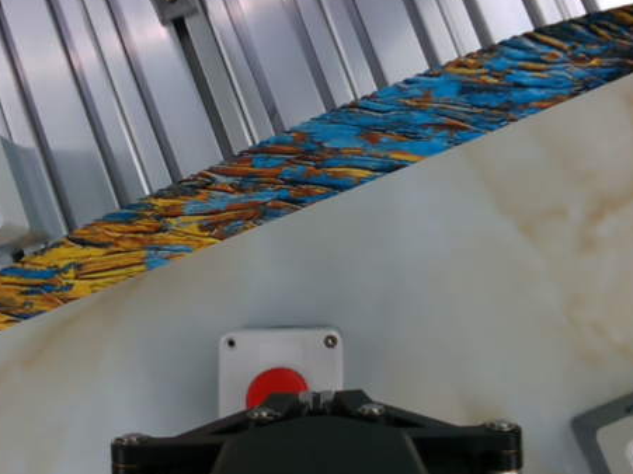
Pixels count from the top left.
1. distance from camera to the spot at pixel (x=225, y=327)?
437 millimeters
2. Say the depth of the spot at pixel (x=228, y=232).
444 millimeters
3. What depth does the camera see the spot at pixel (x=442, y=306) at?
437 millimeters
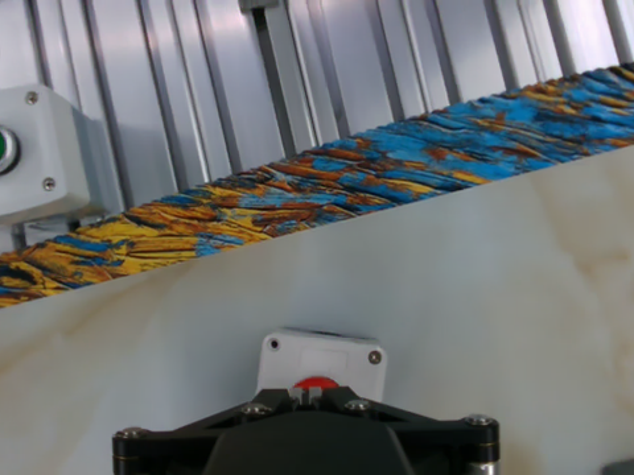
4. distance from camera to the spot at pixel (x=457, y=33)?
425 millimeters
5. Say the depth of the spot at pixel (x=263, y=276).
414 millimeters
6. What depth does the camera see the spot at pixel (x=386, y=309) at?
410 millimeters
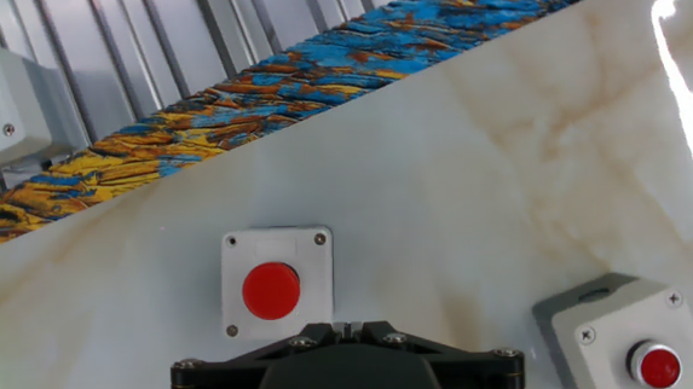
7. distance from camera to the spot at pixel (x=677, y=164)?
428 millimeters
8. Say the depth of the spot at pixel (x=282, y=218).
428 millimeters
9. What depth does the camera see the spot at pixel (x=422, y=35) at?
432 millimeters
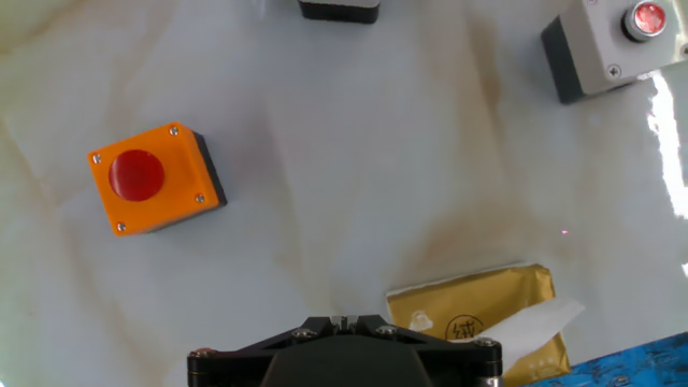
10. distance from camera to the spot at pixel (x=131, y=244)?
448 millimeters
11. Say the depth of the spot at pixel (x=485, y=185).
453 millimeters
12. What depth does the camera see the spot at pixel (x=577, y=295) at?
450 millimeters
